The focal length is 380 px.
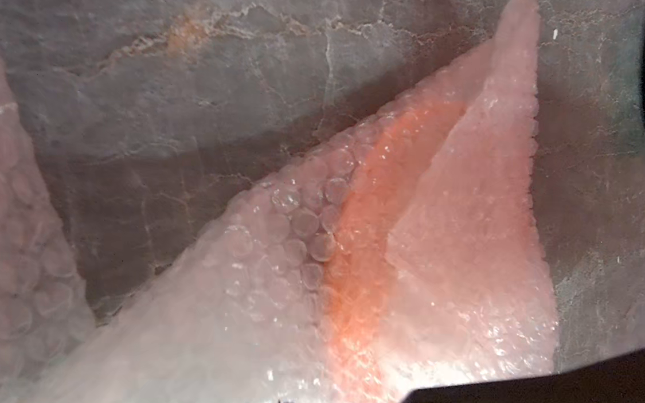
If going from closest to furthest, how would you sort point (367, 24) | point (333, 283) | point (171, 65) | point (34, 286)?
point (34, 286) < point (171, 65) < point (333, 283) < point (367, 24)

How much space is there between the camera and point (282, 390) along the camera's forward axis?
0.13m

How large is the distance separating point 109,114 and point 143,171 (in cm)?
1.8

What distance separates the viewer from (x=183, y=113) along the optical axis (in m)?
0.12

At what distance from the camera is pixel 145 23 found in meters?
0.11

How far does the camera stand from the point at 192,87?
0.12 metres

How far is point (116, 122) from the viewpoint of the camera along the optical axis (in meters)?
0.11

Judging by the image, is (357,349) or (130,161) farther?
(357,349)

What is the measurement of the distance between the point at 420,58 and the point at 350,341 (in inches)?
5.25

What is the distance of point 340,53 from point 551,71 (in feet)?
0.65

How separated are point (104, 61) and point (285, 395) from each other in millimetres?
118

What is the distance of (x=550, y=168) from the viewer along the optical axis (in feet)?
1.00

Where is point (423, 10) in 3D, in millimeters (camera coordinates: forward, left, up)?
(201, -48, 88)

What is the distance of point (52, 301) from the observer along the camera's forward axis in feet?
0.32

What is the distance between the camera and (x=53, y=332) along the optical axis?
0.10 metres

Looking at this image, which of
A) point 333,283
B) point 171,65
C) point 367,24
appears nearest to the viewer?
point 171,65

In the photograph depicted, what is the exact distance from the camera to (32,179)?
95 millimetres

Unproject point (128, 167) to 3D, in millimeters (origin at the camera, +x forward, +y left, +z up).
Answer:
(112, 61, 10)

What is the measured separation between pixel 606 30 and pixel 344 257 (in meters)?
0.34

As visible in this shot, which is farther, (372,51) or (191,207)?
(372,51)

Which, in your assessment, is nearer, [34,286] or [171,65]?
[34,286]

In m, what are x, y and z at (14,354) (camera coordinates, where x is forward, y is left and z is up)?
(0.093, 0.084, -0.039)
